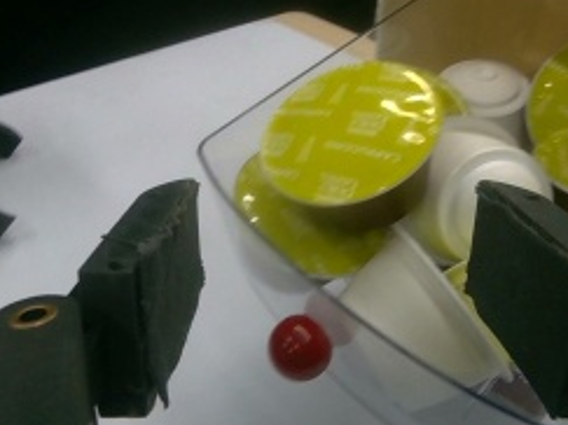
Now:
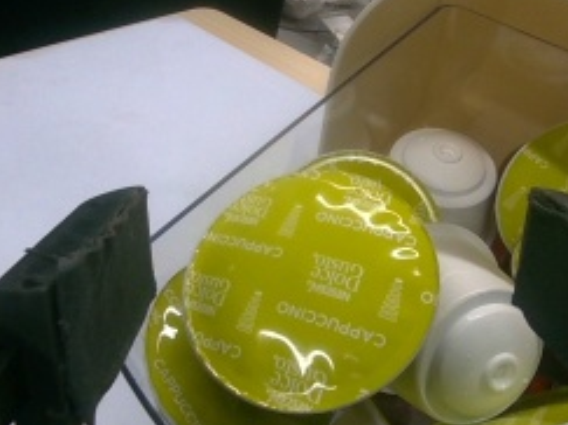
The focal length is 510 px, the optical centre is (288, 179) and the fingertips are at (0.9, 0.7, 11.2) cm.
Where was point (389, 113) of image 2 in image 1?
[437, 50]
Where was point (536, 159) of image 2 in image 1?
[560, 70]
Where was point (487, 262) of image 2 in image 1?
[503, 138]
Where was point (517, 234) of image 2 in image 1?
[545, 135]
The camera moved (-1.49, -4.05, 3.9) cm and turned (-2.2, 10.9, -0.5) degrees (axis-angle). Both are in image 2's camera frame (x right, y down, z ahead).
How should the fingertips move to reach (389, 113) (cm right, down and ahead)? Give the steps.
Same point in image 1: (437, 50)
Lens distortion: small
Corrected for the turn = (437, 50) rotated by (2.2, -10.9, 0.5) degrees = (338, 35)
Disparity in y = 35 - 113 = -78 px
Pixels from centre = 35 - 179 = -144 px
Depth = (focal length * move down - pixels from centre * move ahead) / disparity = (510 * (-4.05) - (-144) * 3.9) / (-78) = (-2065.5 - (-561.6)) / (-78) = -1503.9 / (-78) = 19.3 cm
Right of the camera = (x - centre x) * depth / focal length = (389 - 288) * 19.3 / 510 = 3.8 cm
Down from the camera = (y - centre y) * depth / focal length = (113 - 179) * 19.3 / 510 = -2.5 cm
Offset = (right, down, depth) - fingertips = (3.8, -2.5, 19.3) - (0.9, 0.7, 11.2) = (2.9, -3.2, 8.1) cm
If I closed now, would that point be between the fingertips? no
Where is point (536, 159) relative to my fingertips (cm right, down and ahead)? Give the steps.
Same point in image 1: (560, 70)
Lens distortion: small
Corrected for the turn = (560, 70) rotated by (2.2, -10.9, 0.5) degrees = (448, 60)
Disparity in y = 60 - 159 = -99 px
Pixels from centre = 60 - 179 = -119 px
Depth = (focal length * move down - pixels from centre * move ahead) / disparity = (510 * (-4.05) - (-119) * 3.9) / (-99) = (-2065.5 - (-464.1)) / (-99) = -1601.4 / (-99) = 16.2 cm
Right of the camera = (x - centre x) * depth / focal length = (536 - 288) * 16.2 / 510 = 7.9 cm
Down from the camera = (y - centre y) * depth / focal length = (159 - 179) * 16.2 / 510 = -0.6 cm
Offset = (right, down, depth) - fingertips = (7.9, -0.6, 16.2) - (0.9, 0.7, 11.2) = (7.0, -1.3, 5.0) cm
If I closed now, would that point be between the fingertips? no
